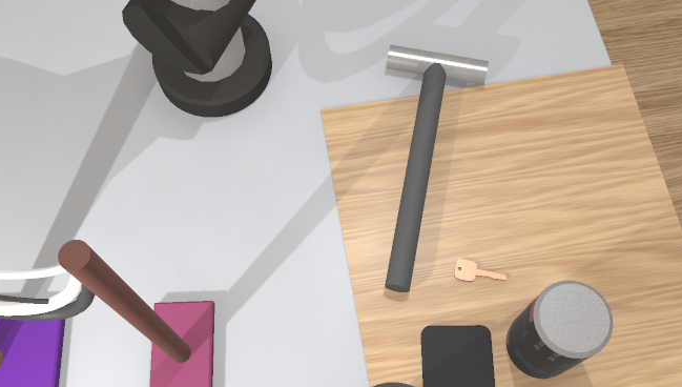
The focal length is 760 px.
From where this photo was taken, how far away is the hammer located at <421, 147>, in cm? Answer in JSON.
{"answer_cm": 79.5}

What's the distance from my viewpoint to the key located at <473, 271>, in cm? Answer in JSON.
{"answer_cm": 76.7}

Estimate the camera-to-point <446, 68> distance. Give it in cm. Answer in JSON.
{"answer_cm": 83.4}

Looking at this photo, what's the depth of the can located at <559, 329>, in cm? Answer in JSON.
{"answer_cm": 62.6}

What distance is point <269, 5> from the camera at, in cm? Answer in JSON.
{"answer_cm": 89.6}

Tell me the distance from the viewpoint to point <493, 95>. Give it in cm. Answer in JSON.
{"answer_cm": 84.7}

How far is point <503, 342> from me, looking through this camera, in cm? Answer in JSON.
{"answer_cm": 74.4}

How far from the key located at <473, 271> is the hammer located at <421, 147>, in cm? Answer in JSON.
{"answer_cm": 13.9}

